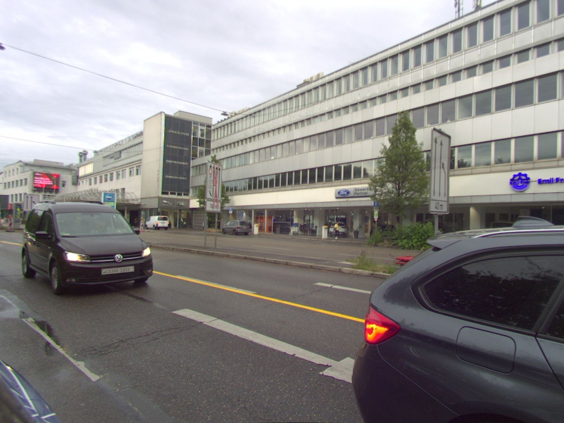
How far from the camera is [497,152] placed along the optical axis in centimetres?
2542

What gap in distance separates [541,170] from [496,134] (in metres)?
3.66

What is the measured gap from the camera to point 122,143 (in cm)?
7595

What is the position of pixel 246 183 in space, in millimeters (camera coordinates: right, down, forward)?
(-5036, -3867, 50922)

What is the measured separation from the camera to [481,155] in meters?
26.8

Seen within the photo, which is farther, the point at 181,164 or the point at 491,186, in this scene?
the point at 181,164

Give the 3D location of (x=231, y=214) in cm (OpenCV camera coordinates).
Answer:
(-679, 43, 4757)

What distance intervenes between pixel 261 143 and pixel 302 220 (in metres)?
11.0

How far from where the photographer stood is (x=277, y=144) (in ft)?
139

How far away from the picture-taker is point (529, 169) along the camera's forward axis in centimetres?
2103

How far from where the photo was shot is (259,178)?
46000 mm

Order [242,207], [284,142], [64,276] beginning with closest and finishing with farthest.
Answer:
[64,276], [284,142], [242,207]

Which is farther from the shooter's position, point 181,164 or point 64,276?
point 181,164

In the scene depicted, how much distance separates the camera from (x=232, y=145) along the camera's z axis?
59.3 m

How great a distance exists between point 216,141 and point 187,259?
180 feet

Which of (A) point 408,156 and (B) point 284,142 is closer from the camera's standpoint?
(A) point 408,156

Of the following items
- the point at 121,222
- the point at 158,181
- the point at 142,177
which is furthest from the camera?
the point at 142,177

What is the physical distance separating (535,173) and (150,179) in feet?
185

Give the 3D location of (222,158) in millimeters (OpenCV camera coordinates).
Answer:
(-8884, -7841, 53517)

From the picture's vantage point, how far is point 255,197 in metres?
45.8

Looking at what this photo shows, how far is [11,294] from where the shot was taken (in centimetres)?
698

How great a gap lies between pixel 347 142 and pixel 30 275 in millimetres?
29496

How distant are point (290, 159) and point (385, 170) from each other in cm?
1726
